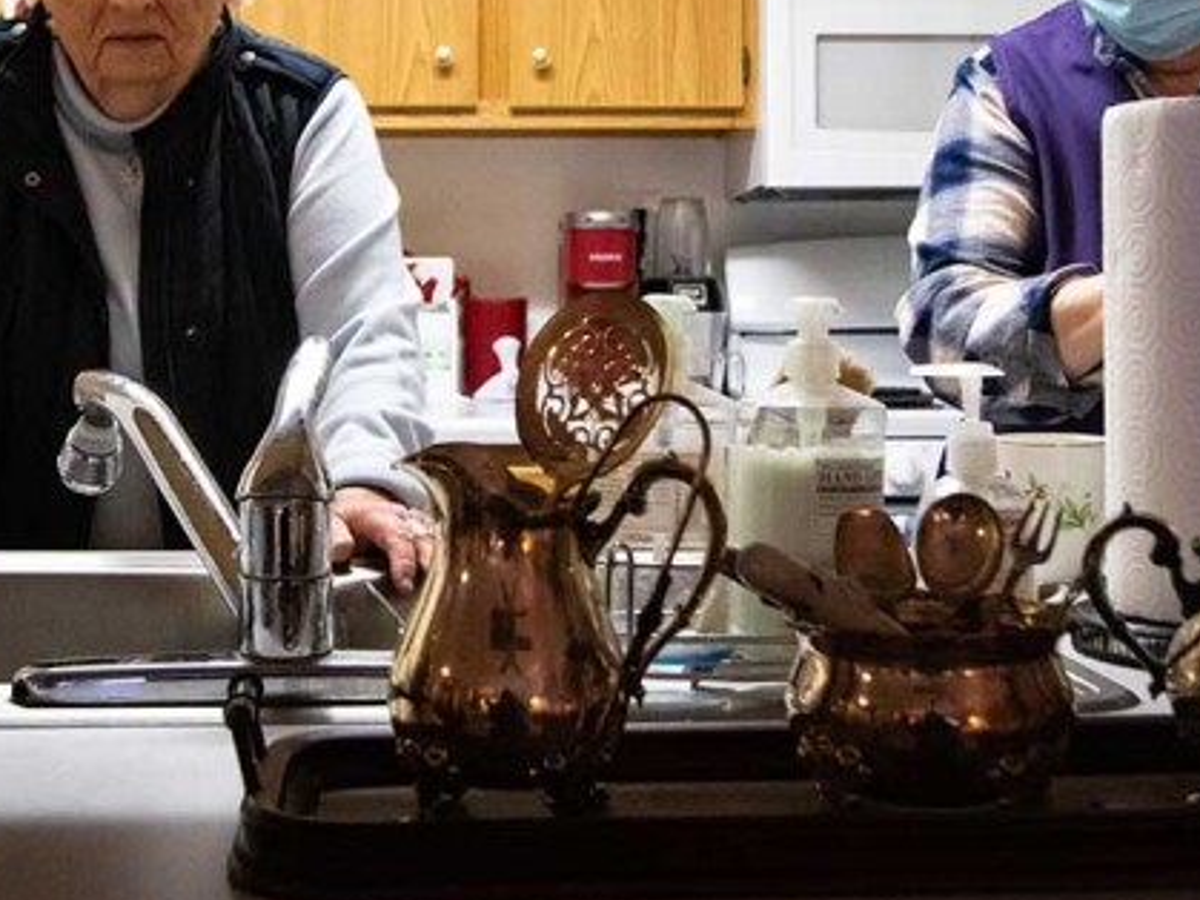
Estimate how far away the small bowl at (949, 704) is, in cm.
68.8
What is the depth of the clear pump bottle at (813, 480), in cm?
104.4
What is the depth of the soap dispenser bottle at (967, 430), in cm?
111.9
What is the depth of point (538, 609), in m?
0.691
